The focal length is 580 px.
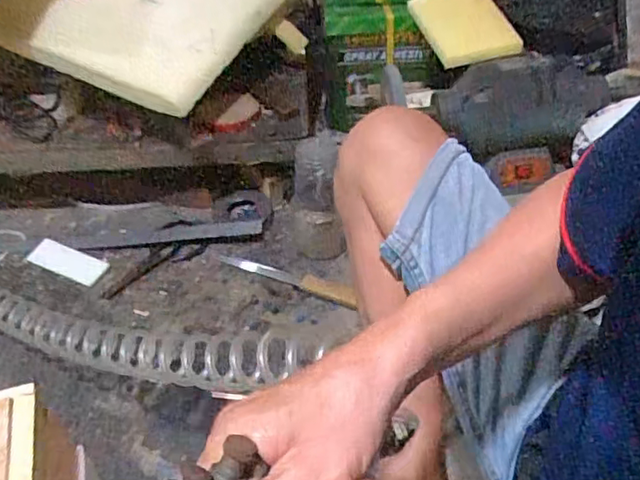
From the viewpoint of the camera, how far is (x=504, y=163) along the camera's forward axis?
0.989 meters

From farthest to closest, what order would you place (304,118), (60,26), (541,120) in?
(304,118)
(541,120)
(60,26)

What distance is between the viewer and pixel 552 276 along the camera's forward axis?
1.137 feet

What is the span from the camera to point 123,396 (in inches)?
32.11

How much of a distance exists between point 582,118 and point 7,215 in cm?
107.4

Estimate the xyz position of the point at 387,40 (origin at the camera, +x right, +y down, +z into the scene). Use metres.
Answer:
(0.131, -0.384, 1.106)

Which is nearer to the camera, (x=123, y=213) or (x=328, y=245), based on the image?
(x=328, y=245)

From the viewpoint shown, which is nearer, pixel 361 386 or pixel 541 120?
pixel 361 386

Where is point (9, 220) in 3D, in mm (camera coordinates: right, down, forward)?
(-592, -37, 1126)

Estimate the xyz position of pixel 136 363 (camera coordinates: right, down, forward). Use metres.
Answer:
(-0.214, 0.144, 0.683)

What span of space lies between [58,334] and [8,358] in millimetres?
128

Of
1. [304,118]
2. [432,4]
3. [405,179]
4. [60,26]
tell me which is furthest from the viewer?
[304,118]

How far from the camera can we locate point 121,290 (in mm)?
971

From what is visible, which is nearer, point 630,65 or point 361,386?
point 361,386

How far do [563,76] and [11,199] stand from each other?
3.428 feet

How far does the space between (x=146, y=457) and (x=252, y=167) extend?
509 millimetres

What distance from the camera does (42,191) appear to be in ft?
3.733

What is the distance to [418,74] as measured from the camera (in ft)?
3.776

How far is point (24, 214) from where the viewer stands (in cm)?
113.1

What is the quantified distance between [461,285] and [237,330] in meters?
0.639

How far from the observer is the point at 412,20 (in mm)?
1092

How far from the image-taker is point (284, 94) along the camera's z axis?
1.152m

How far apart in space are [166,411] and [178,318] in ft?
0.505
